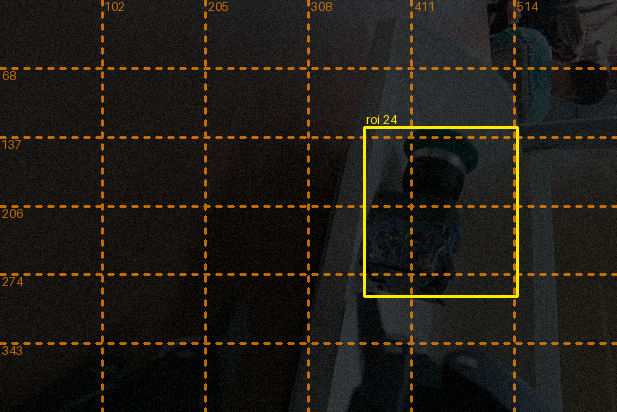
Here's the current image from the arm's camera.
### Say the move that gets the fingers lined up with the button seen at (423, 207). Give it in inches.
right by 2.3 inches / up by 1.3 inches

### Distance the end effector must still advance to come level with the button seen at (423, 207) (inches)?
1.9 inches

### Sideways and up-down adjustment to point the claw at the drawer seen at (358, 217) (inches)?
right by 0.9 inches / up by 1.2 inches

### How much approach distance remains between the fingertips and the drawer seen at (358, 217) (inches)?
1.3 inches

